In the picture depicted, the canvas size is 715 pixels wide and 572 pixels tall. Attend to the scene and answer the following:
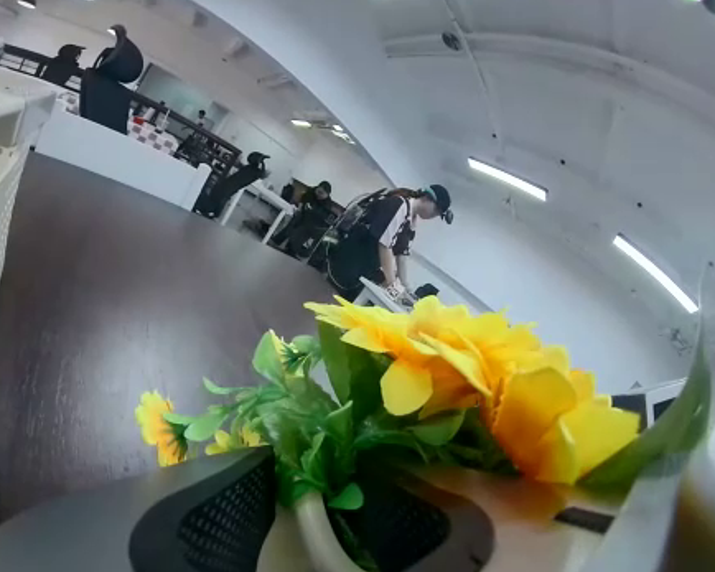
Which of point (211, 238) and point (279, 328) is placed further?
point (211, 238)

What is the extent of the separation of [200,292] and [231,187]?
2287mm

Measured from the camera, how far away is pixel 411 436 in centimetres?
9.0

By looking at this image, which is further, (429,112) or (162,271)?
(429,112)

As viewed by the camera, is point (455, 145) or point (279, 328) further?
point (455, 145)

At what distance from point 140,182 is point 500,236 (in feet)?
16.284

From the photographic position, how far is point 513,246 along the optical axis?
4137mm

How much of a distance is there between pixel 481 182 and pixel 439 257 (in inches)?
63.14

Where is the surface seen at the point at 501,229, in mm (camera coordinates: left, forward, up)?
(-2598, 4289, 1043)

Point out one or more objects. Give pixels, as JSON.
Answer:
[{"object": "blooms", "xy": [478, 376]}, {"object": "pale stem wrap", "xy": [312, 553]}]

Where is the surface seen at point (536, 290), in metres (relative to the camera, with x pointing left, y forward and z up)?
(-2.988, 3.816, -0.009)

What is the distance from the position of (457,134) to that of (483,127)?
557mm

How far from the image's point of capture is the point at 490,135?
3.321 meters

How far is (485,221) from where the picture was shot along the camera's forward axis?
4.470 meters

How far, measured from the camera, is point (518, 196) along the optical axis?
12.608ft

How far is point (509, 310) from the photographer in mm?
3962

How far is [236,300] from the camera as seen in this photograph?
321mm

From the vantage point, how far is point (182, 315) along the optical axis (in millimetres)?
221
